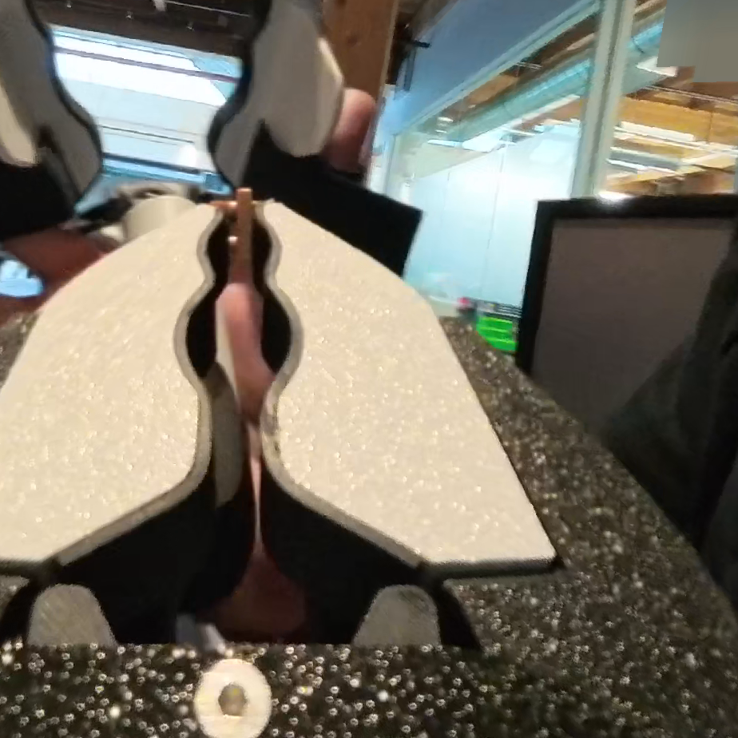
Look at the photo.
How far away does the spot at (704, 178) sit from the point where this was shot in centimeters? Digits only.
287.0
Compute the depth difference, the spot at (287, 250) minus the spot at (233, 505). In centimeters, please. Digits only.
-5.2
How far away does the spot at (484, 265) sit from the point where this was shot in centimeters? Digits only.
396.7
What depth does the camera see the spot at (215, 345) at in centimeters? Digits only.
10.6
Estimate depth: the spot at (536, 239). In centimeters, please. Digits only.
87.9
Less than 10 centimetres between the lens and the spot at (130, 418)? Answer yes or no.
Yes
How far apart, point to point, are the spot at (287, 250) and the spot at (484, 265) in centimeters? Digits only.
396.2
